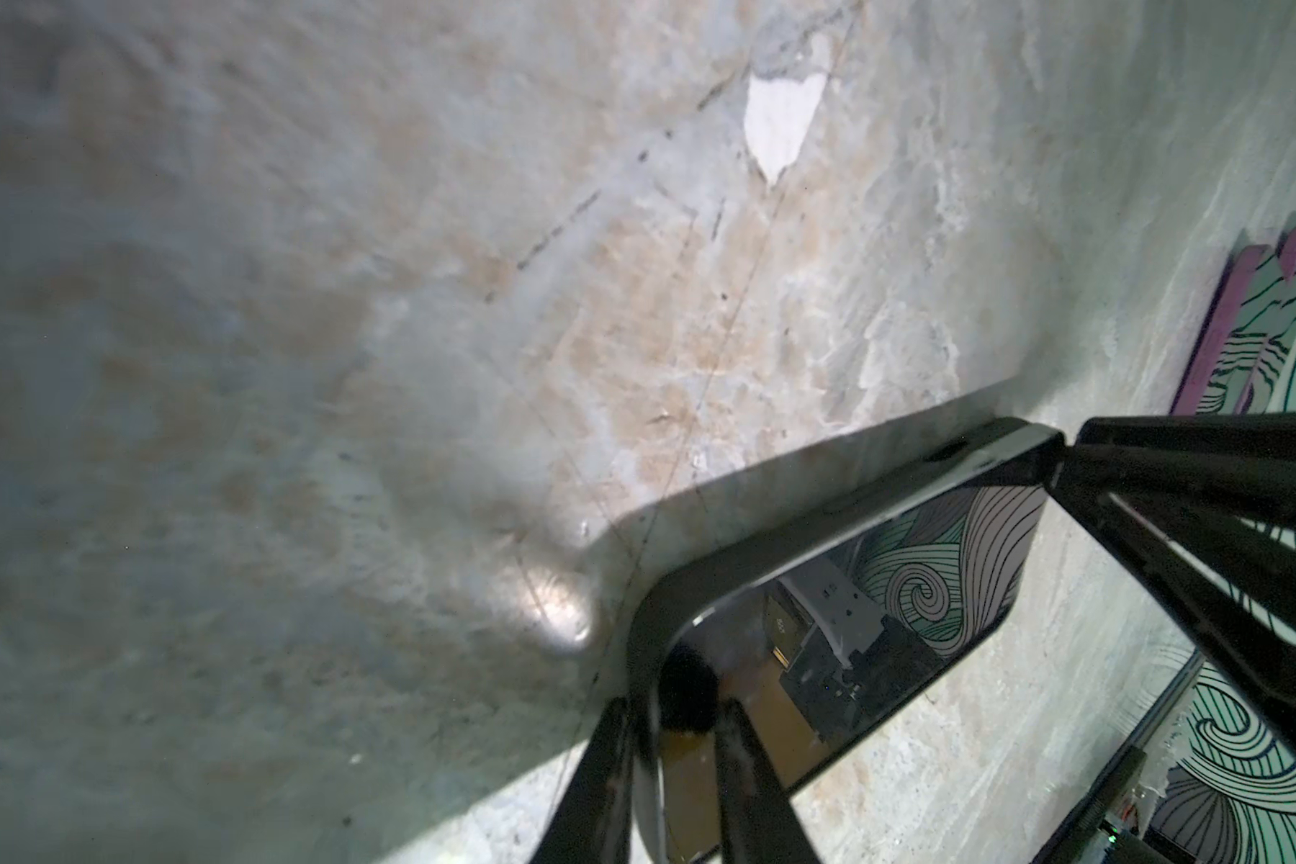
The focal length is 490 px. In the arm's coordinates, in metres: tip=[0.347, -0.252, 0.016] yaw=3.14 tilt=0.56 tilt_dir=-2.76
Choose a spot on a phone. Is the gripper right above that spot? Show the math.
Phone: at (813, 622)
Spot straight below the gripper: (666, 725)
Gap right in the picture: about 0.037 m
Gap up in the picture: about 0.008 m
Picture right, in the arm's axes = (cos(yaw), sin(yaw)) = (cos(3.14), sin(3.14)) = (-1.000, 0.002)
Picture up, in the arm's axes = (-sin(yaw), cos(yaw)) = (-0.002, -1.000)
Move = gap right * picture right + gap up * picture up = 0.037 * (-1.000, 0.002) + 0.008 * (-0.002, -1.000) = (-0.037, -0.008) m
Goal = tip + move = (0.347, -0.252) + (-0.037, -0.008) = (0.310, -0.260) m
Distance to move = sqrt((-0.037)^2 + (-0.008)^2) = 0.038 m
Lined up (within 0.02 m)? 0.038 >= 0.02, so no
